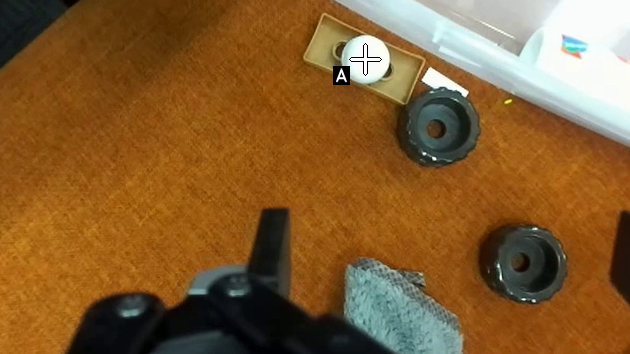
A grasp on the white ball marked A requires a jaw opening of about 3.7 centimeters.
